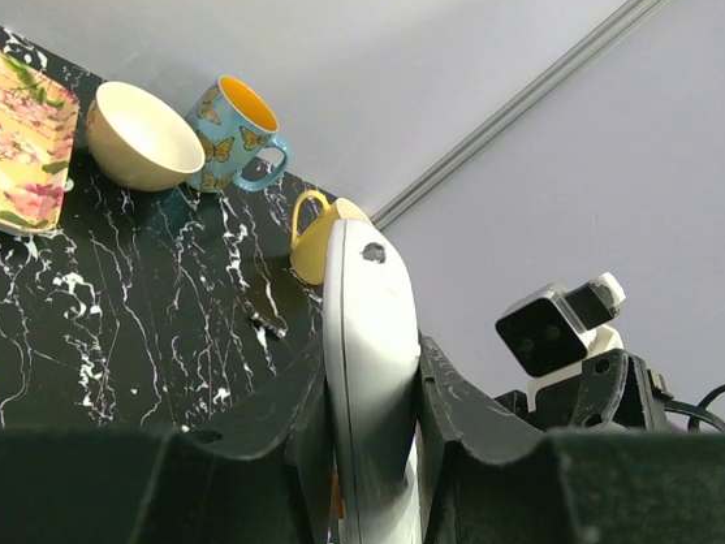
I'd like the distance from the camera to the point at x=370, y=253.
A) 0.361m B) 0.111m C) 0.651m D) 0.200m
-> B) 0.111m
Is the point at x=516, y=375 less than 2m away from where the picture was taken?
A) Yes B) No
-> A) Yes
